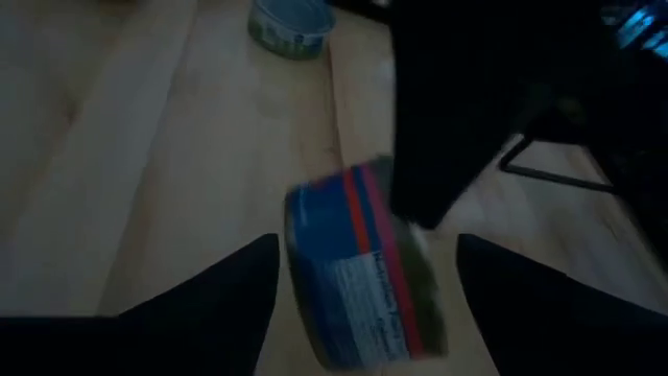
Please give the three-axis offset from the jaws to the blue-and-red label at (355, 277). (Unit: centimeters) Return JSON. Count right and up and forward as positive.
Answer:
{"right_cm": -0.5, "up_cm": -0.7, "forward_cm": -0.7}
